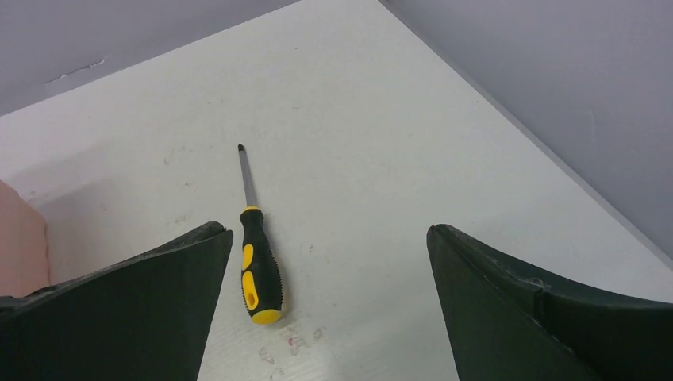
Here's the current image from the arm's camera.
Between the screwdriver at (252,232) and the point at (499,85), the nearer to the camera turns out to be the screwdriver at (252,232).
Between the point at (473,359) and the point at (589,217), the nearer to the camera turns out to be the point at (473,359).
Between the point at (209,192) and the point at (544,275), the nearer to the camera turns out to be the point at (544,275).
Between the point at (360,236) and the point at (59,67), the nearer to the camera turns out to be the point at (360,236).
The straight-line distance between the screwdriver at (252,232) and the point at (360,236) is 8.8 centimetres.
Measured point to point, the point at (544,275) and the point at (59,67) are 66.9 centimetres apart.
